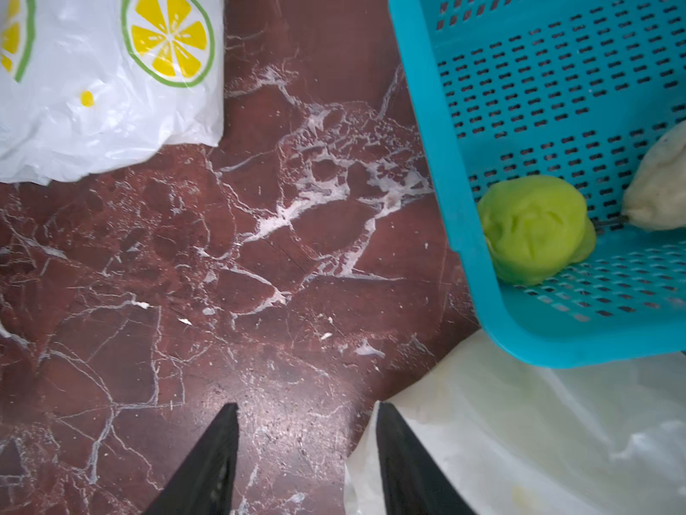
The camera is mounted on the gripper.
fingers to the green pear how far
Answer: ~176 mm.
